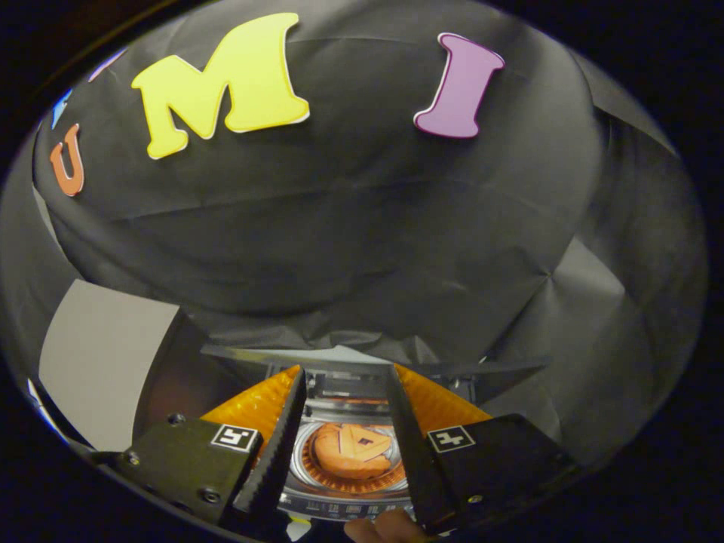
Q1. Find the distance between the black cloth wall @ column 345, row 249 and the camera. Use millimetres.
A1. 609 mm, roughly.

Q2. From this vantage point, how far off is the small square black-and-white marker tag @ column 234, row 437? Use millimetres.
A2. Roughly 59 mm from the viewpoint.

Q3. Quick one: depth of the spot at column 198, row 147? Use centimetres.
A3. 32 cm from the camera.

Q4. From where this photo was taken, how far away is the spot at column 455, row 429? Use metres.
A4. 0.07 m, roughly.

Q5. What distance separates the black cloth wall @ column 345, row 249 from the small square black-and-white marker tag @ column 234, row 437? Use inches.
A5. ~22 in

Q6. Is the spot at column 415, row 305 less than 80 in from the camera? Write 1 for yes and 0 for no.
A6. 1

